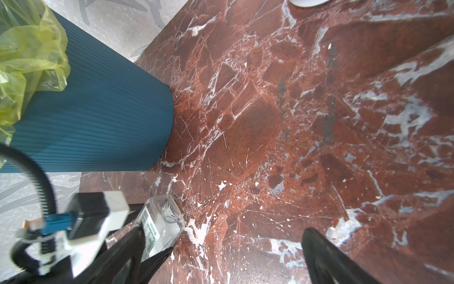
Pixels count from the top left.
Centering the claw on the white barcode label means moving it 99 millimetres to the left and 127 millimetres down.
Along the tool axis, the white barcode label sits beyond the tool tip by 90 millimetres.
